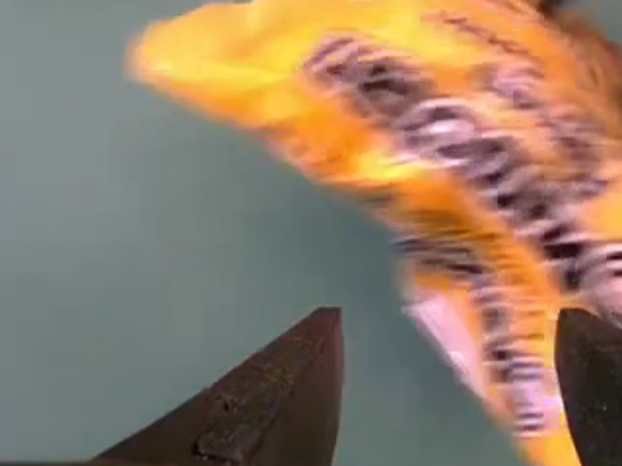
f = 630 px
The depth at point (x=531, y=210) is 12.1 cm.
In this image, point (x=531, y=185) is behind point (x=321, y=404) by roughly 3.4 cm.
The camera is separated from point (x=475, y=39) by 13.3 cm.
The distance separating point (x=475, y=39) and point (x=20, y=270) is roughly 12.6 cm.
Along the camera's viewing axis, point (x=20, y=270) is 17.0 cm out.
In camera coordinates, point (x=566, y=340) has a depth of 9.6 cm.
From the viewpoint of this photo, point (x=168, y=181) is 18.0 cm away.
